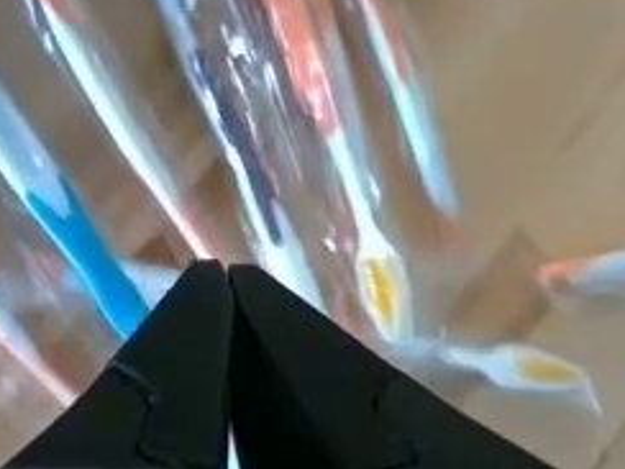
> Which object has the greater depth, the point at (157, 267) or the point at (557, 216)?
point at (557, 216)
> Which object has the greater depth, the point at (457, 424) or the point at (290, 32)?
point at (290, 32)
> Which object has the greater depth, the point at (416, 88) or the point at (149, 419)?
point at (416, 88)
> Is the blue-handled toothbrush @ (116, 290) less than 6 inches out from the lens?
no
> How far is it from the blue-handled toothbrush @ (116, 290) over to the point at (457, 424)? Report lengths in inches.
7.1
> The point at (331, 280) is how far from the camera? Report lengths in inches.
10.2
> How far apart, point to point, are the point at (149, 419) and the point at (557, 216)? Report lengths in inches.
10.1
